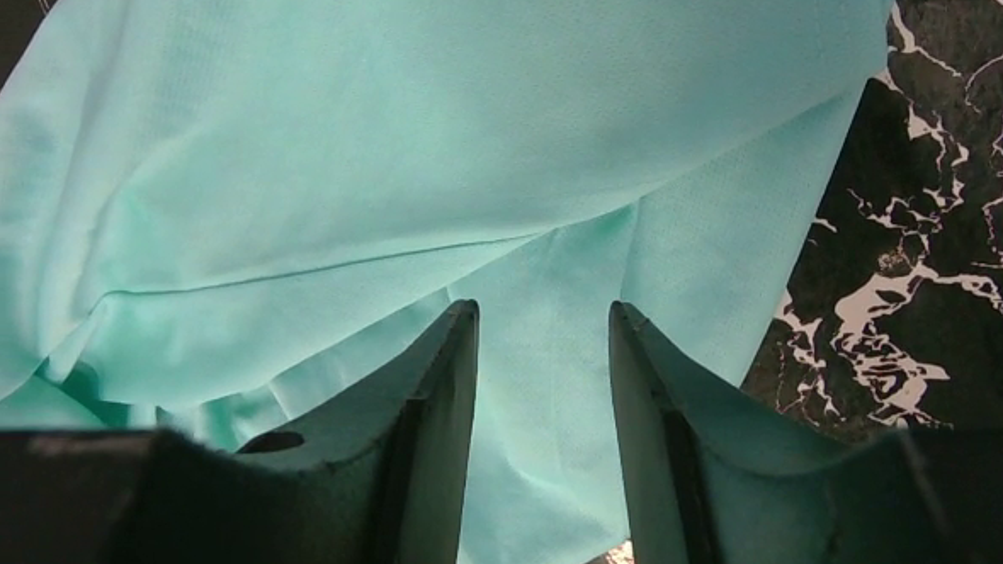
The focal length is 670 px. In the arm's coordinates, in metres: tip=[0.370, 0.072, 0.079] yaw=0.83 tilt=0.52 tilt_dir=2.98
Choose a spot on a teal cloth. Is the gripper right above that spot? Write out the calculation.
Teal cloth: at (366, 70)
Going straight down, the gripper lands at: (595, 223)
Gap right in the image ≈ -0.070 m
Gap up in the image ≈ 0.040 m
Image right, in the arm's axes = (cos(yaw), sin(yaw)) = (cos(0.83), sin(0.83)) = (0.675, 0.738)
Image up, in the arm's axes = (-sin(yaw), cos(yaw)) = (-0.738, 0.675)
Move = gap right × image right + gap up × image up = -0.070 × (0.675, 0.738) + 0.040 × (-0.738, 0.675) = (-0.077, -0.025) m
Target = tip + move = (0.370, 0.072) + (-0.077, -0.025) = (0.293, 0.047) m
Distance to move = √((-0.077)² + (-0.025)²) = 0.081 m
Lined up (within 0.02 m)? 0.081 ≥ 0.02, so no
